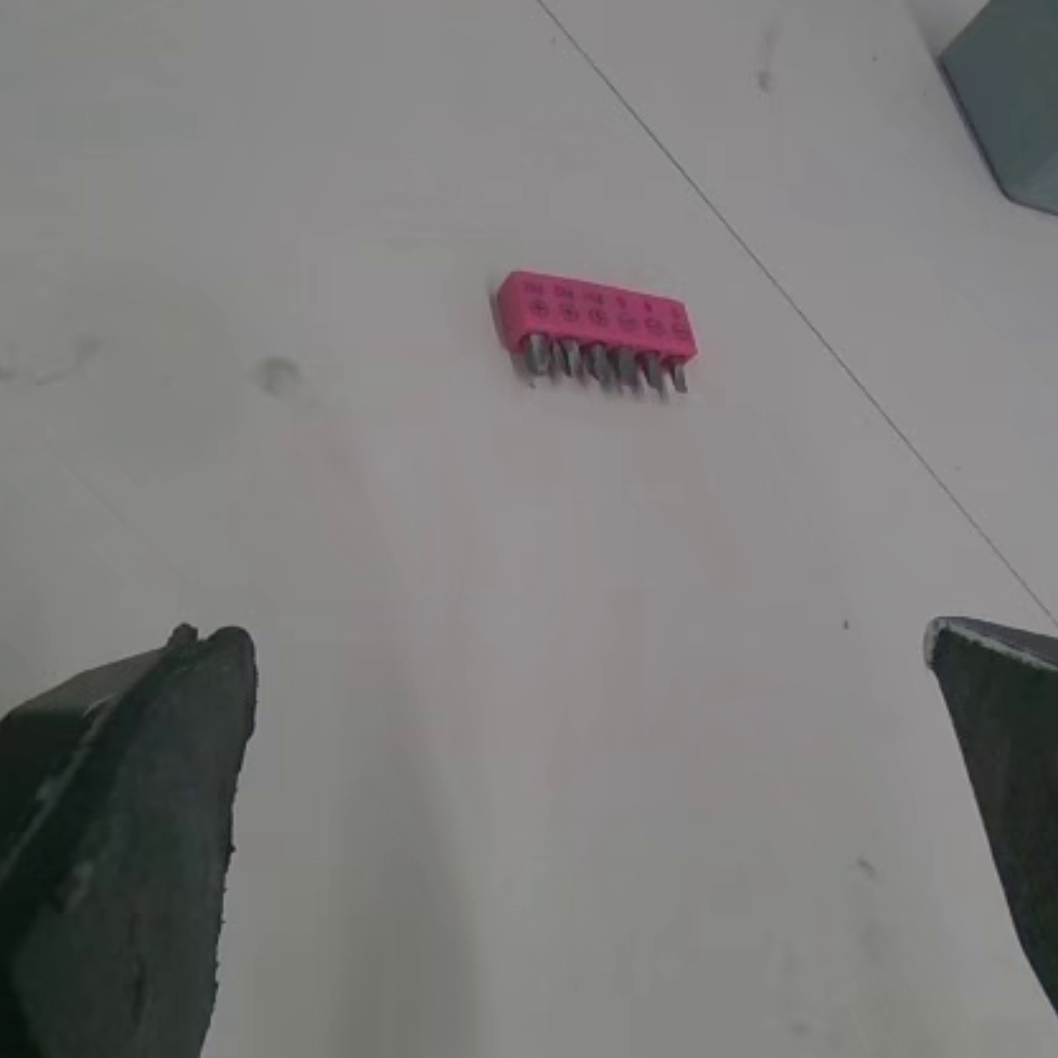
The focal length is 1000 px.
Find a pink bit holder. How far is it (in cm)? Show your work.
Location: (569, 326)
Edges: (588, 373), (603, 288)
Span in pixels = sqrt((603 - 588)^2 + (373 - 288)^2) = 86 px
True span: about 2.0 cm
Depth = focal length * true span / span in pixels = 1000 * 2.0 / 86 = 23.3 cm
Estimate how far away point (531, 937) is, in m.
0.156
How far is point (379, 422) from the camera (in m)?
0.187
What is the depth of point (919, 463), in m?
0.267
